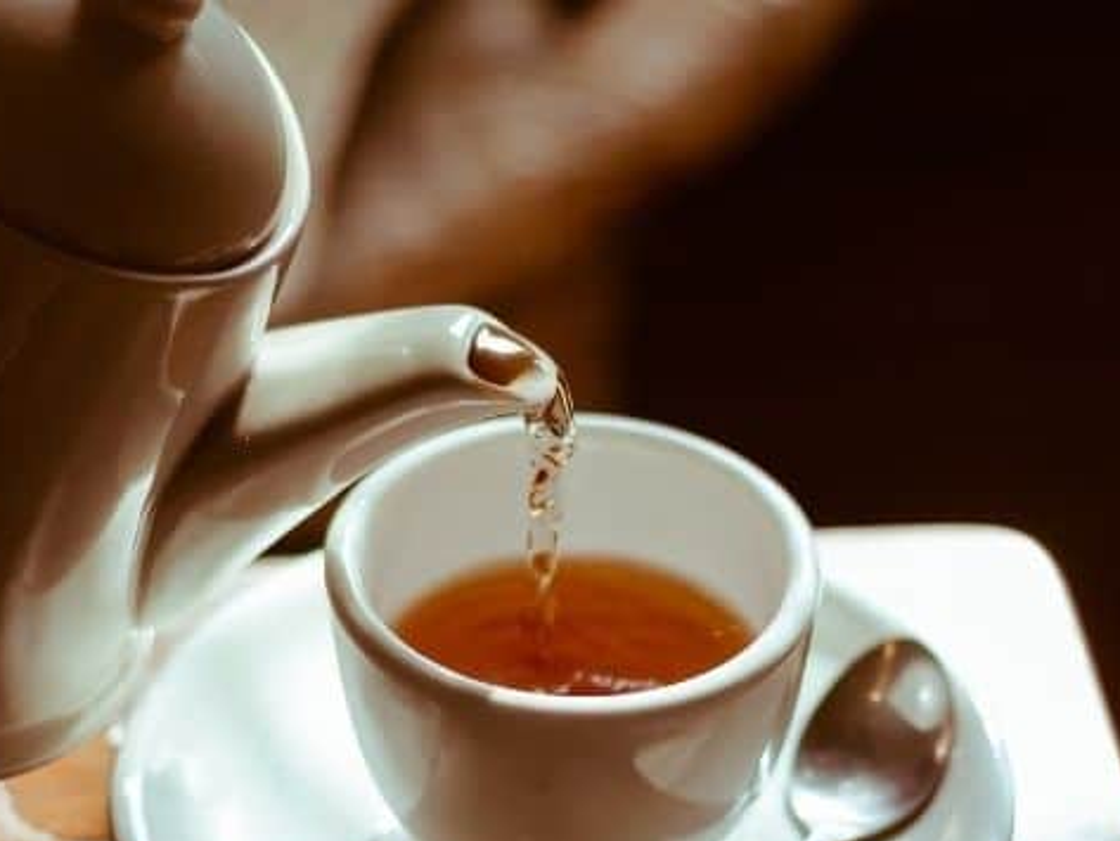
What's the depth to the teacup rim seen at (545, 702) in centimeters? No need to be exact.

47 cm

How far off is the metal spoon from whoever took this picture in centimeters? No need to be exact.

53 cm

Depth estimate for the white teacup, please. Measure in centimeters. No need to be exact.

47 cm

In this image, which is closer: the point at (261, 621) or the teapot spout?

The teapot spout

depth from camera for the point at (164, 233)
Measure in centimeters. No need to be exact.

45 cm

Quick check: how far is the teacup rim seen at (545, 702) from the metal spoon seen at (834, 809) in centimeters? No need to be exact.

8 cm

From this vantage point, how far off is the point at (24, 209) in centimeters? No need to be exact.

44 cm

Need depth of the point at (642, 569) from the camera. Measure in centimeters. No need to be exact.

56 cm

